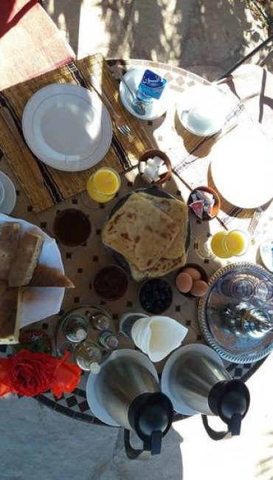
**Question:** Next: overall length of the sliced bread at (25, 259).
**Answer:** approx. 0.4 ft

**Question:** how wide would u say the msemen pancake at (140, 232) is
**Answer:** approx. 0.5 ft

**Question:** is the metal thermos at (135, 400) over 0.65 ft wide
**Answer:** no

